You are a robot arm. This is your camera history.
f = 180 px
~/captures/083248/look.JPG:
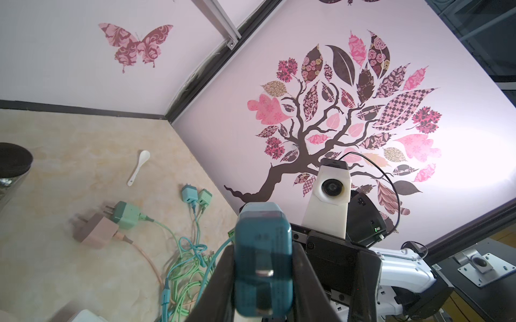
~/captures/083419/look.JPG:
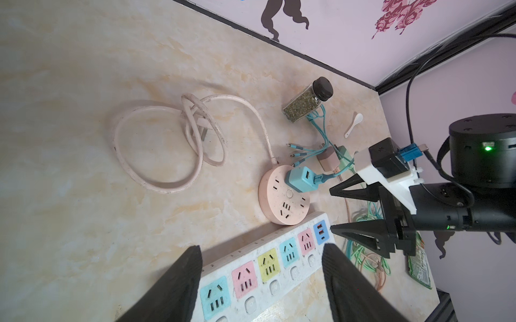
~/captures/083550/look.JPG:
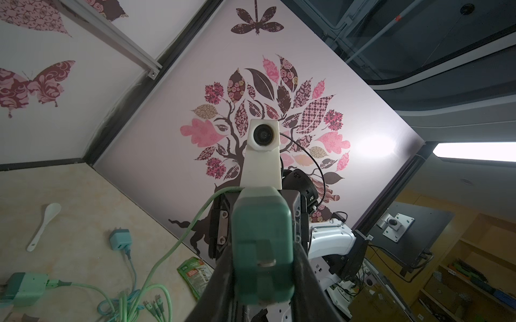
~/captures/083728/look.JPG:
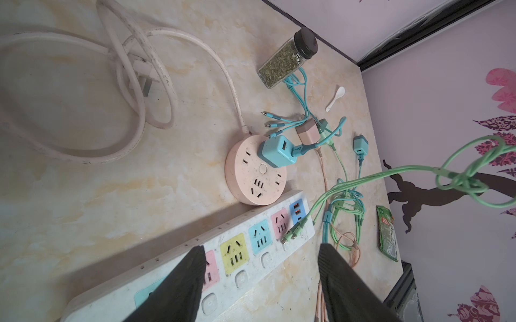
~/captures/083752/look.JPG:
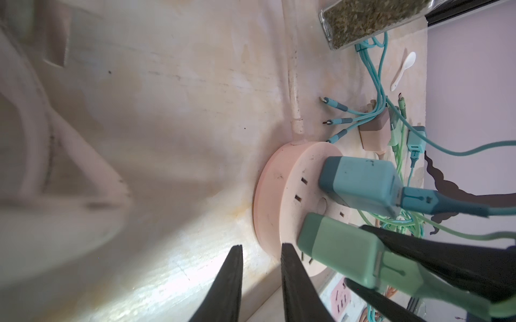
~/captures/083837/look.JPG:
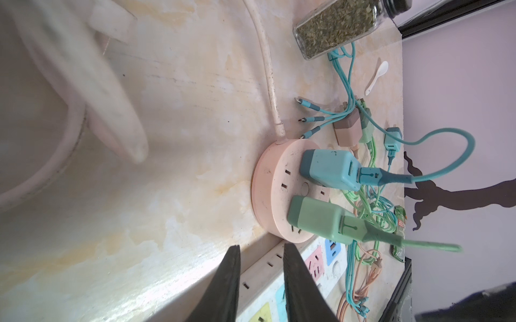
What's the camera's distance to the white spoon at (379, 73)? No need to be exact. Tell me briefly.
About 405 millimetres from the camera.
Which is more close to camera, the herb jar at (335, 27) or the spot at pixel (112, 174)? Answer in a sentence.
I'd say the spot at pixel (112, 174).
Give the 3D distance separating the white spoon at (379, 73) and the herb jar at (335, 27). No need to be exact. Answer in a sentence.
They're about 287 millimetres apart.
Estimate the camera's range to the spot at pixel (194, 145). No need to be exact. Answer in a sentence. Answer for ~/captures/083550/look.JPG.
Its depth is about 741 millimetres.
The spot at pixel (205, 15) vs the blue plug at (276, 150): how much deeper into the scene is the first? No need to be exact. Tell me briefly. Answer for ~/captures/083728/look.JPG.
Roughly 56 millimetres farther from the camera.
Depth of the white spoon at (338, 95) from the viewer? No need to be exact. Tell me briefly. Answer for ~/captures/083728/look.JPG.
Estimated at 531 millimetres.
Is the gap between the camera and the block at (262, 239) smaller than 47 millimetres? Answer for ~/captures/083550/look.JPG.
No.
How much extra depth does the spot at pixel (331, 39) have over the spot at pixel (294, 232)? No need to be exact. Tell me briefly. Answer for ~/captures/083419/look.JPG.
Estimated 228 millimetres.
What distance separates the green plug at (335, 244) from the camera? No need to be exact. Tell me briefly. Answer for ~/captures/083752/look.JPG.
108 millimetres.
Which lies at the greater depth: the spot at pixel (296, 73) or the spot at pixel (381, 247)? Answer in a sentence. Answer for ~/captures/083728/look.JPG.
The spot at pixel (381, 247) is deeper.
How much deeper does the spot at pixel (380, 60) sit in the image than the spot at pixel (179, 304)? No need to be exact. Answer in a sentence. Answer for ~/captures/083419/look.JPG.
That's about 581 millimetres.
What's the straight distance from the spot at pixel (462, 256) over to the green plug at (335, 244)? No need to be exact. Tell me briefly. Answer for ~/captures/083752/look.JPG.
Looks like 57 millimetres.
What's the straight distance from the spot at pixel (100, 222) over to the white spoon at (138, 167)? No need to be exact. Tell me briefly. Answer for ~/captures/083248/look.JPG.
Around 189 millimetres, point to point.
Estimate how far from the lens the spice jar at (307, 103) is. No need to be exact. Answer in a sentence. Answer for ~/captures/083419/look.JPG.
The spice jar at (307, 103) sits about 364 millimetres away.
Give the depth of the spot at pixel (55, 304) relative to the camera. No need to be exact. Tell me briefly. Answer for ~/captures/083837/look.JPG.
Approximately 95 millimetres.
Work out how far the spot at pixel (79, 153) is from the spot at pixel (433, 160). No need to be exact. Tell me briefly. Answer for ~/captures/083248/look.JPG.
~1022 millimetres
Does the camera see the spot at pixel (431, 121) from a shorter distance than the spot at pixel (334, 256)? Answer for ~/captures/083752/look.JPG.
No.
